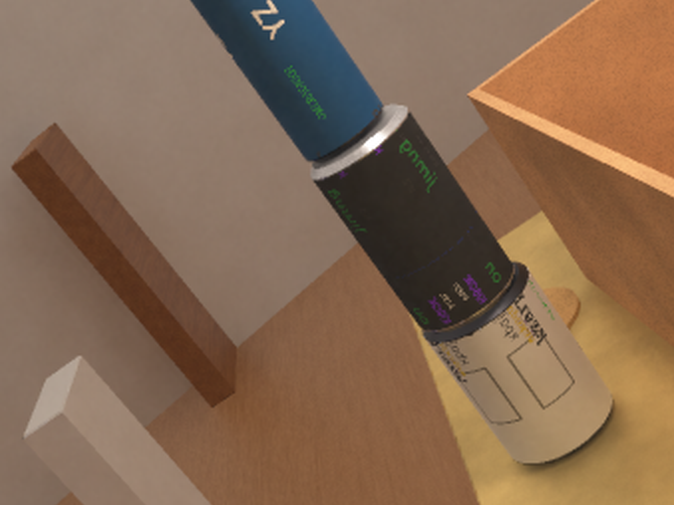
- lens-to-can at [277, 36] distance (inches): 23.8
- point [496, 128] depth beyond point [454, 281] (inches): 6.1
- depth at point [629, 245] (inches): 25.3
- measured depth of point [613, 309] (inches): 31.7
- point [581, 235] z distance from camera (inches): 30.1
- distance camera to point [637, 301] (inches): 28.8
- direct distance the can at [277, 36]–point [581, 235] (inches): 10.6
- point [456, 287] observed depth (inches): 25.3
